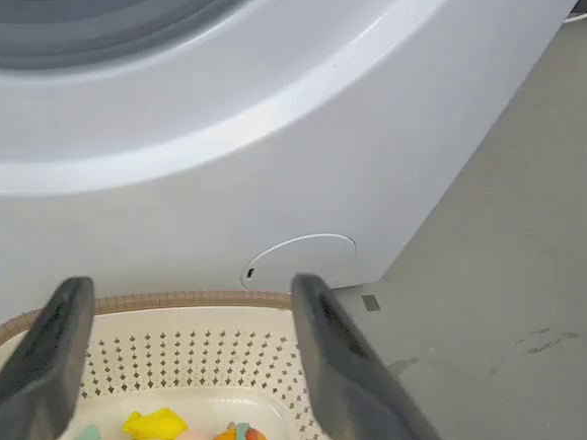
the basket at pixel (209, 355) further than 20 centimeters from cam
(yes/no)
yes

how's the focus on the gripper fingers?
blurry, out of focus

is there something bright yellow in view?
yes, there's a bright yellow item near the bottom of the picture.

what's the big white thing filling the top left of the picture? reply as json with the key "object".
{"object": "washing machine or dryer"}

